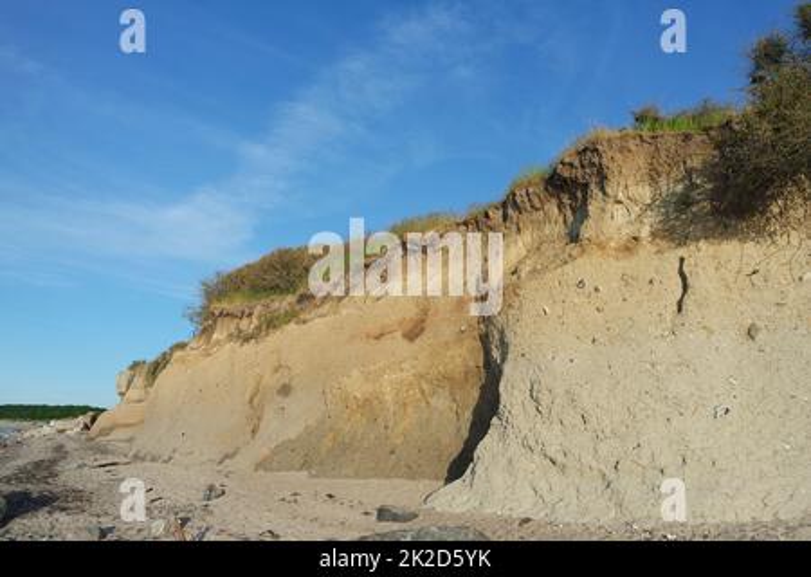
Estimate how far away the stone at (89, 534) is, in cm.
933.6
